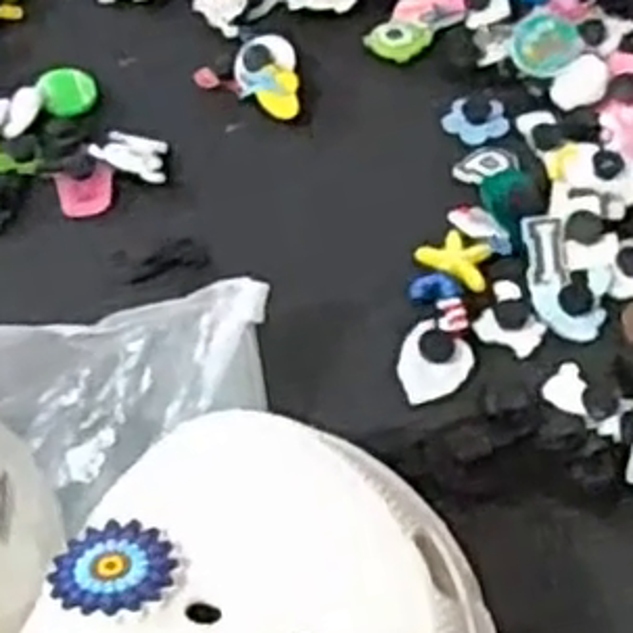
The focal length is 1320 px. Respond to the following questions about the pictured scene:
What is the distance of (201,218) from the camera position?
0.476 metres

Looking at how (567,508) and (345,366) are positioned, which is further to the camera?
(345,366)

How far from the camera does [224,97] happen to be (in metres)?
0.521

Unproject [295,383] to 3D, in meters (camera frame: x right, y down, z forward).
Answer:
(-0.007, 0.022, 0.431)

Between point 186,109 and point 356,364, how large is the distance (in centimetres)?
14.1

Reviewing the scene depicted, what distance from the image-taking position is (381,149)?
1.631 ft

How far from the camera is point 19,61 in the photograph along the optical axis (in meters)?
0.531

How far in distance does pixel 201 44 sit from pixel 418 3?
0.091 m

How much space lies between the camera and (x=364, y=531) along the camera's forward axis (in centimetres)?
30.0

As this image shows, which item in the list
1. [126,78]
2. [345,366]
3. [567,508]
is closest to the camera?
[567,508]

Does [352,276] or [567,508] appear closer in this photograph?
[567,508]

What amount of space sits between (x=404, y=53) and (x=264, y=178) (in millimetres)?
84

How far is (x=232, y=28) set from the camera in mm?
542

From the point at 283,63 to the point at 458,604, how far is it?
273 mm

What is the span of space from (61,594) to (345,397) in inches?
6.35

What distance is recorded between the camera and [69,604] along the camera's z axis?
0.277 m

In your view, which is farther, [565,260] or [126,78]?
[126,78]

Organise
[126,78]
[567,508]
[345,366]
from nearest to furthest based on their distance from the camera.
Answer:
[567,508], [345,366], [126,78]

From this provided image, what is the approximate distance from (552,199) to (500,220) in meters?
0.022

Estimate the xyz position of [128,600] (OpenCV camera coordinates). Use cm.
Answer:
(-3.9, 5.9, 27.8)

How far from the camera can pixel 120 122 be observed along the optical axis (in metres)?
0.508

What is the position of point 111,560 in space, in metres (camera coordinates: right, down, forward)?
(-0.044, 0.052, 0.286)

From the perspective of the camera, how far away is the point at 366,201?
0.484 m
